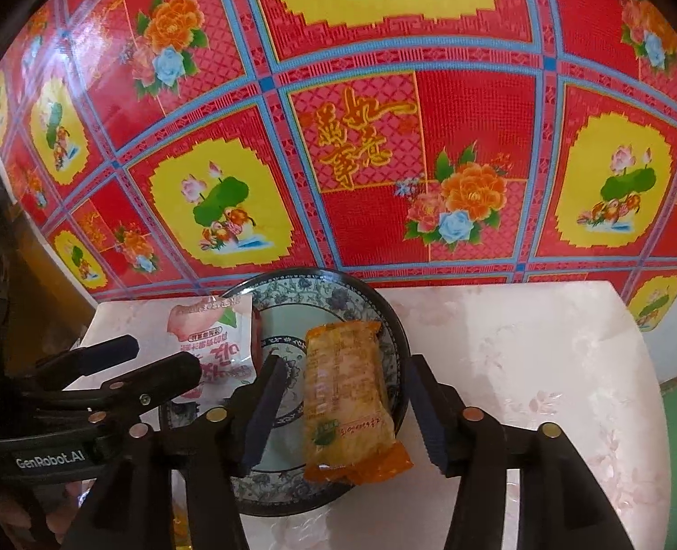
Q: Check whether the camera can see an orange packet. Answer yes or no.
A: yes
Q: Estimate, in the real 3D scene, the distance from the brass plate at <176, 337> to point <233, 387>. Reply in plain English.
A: The camera can't see the brass plate from here.
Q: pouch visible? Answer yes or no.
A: yes
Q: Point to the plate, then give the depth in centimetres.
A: <321, 293>, 20.5 centimeters
